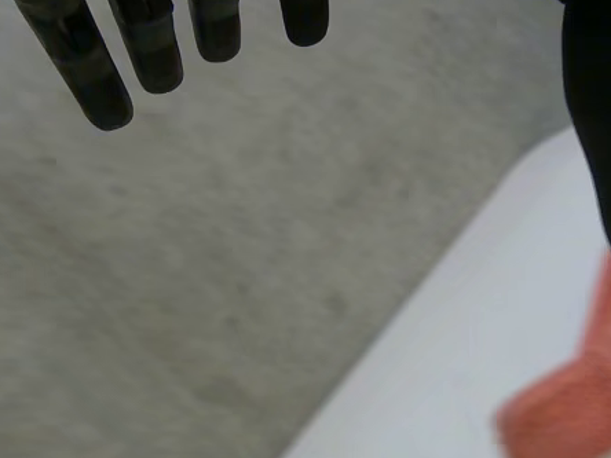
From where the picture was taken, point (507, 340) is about 0.419 m away.
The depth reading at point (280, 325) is 0.657 m.
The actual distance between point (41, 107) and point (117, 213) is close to 0.149 m.
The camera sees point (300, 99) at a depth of 0.765 m.
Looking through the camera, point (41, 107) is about 0.631 m away.
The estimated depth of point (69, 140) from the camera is 0.631 m.
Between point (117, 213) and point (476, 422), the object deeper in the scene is point (117, 213).
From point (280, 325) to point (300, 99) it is 0.318 m.
